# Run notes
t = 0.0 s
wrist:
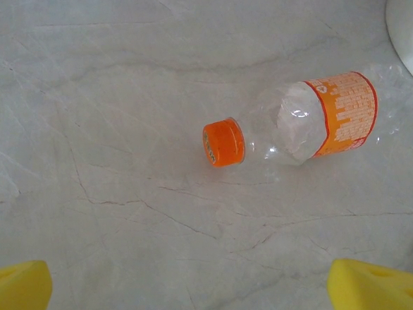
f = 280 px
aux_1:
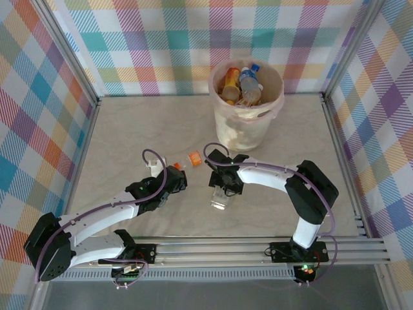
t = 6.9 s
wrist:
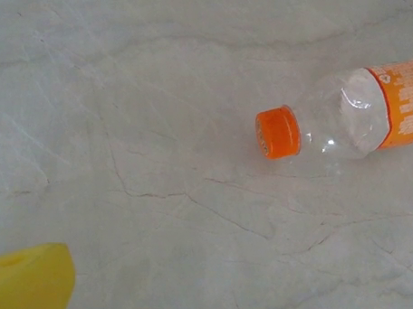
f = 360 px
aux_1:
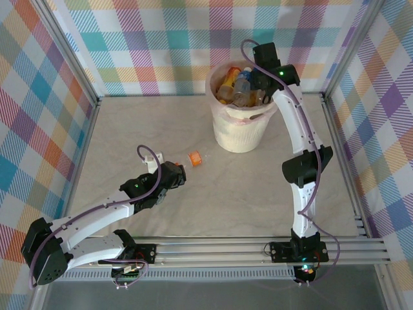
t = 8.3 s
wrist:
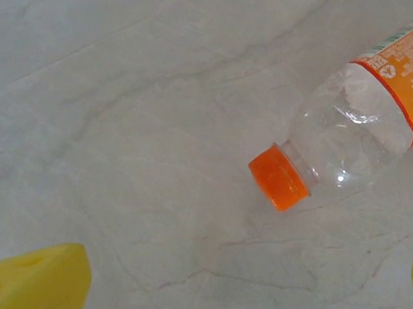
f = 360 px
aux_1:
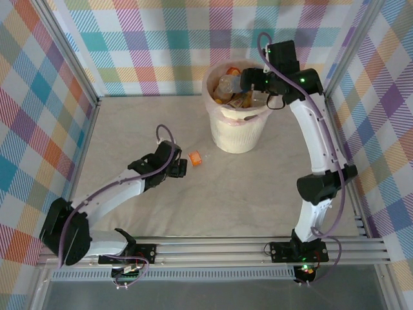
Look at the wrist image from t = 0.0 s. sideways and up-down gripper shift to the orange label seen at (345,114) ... 103 millimeters to the right / 27 millimeters up.
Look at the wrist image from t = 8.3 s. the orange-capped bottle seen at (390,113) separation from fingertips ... 100 millimeters.
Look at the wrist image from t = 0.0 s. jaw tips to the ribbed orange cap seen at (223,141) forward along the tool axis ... 100 millimeters.
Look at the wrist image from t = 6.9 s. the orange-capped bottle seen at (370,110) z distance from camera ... 210 millimeters.
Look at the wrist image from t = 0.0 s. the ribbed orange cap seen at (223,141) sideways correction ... 24 millimeters to the right.
